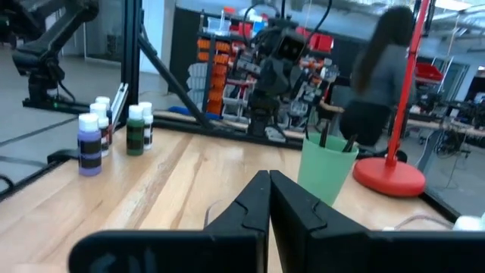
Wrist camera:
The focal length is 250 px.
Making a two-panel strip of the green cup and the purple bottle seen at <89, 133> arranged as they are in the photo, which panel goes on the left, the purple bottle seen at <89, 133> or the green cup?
the purple bottle

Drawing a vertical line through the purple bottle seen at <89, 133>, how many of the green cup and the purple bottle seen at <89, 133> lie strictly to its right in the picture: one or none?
one

